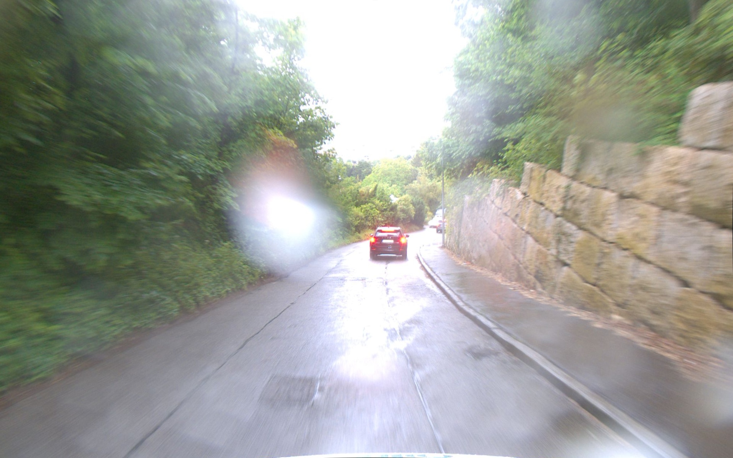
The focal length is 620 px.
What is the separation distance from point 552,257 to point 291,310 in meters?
5.00

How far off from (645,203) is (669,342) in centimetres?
204

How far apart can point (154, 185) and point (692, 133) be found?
6.83m

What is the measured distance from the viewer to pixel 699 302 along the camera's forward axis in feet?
21.9

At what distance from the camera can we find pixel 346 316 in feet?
35.3

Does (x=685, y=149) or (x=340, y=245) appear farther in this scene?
(x=340, y=245)

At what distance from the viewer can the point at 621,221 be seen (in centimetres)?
899

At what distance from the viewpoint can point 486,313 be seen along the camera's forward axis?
33.2ft

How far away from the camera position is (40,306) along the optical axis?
21.1 ft

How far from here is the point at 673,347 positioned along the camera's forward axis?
6.73 meters

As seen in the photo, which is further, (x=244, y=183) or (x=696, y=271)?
(x=244, y=183)

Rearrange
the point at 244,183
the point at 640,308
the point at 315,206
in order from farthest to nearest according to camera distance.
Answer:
the point at 315,206 → the point at 244,183 → the point at 640,308

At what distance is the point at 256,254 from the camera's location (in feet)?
58.2

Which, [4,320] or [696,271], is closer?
[4,320]

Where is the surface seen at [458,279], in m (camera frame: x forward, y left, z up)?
(16.05, -2.23, -1.36)

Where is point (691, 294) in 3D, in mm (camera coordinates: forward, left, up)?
(6858, -3553, -734)

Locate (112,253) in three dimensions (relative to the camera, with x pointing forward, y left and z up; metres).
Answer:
(7.65, 3.22, -0.34)

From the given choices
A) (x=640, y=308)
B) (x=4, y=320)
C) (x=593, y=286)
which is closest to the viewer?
(x=4, y=320)

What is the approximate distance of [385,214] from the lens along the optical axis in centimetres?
6162

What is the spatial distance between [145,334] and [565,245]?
23.5 ft

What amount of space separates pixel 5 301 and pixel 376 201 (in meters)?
55.9

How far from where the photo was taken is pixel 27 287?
668 cm

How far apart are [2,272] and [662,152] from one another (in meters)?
7.93
